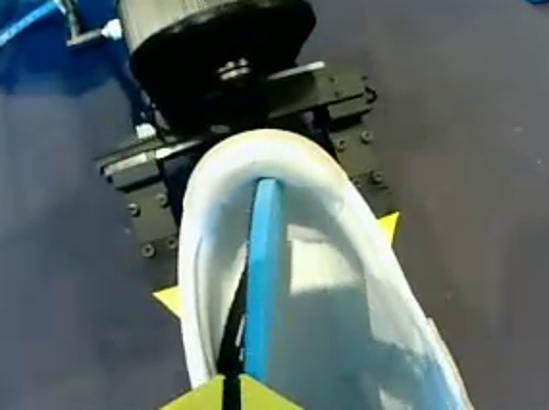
Along the depth axis, point <101, 299> lies beyond point <336, 70> by 0.052 m.
Along the depth axis, point <49, 191> lies beyond point <318, 291> by 0.117 m.
Along the depth axis, point <116, 233> lies beyond point <395, 368> by 0.117 m.
The insole at <259, 260> has a depth from the camera of 0.113 m.
The estimated distance from point <49, 191> to the insole at <259, 260> is 0.213 m.
Along the camera's viewing axis, point <274, 160> is 0.120 m out.
Point <336, 70> and point <116, 233> sit about 0.165 m from each other.
Measured point to point, point <274, 160> and point <101, 299> are 0.174 m apart.
